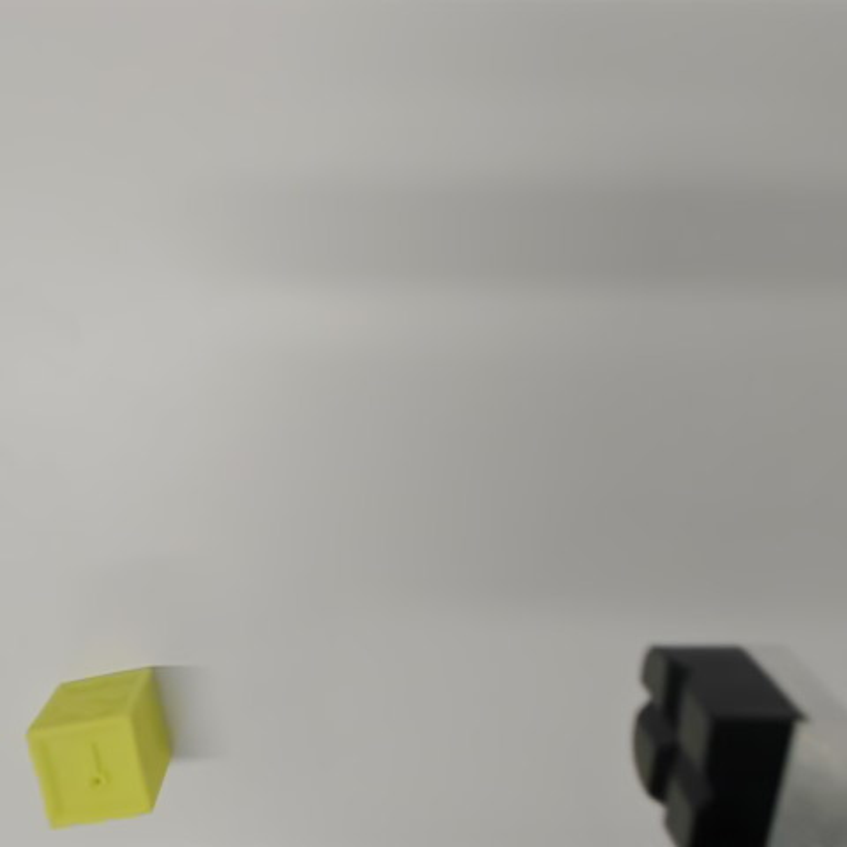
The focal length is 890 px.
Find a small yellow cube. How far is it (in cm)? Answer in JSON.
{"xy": [101, 749], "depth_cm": 45.0}
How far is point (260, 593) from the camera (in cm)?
48.5
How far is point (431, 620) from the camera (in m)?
0.485
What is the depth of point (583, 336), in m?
0.458
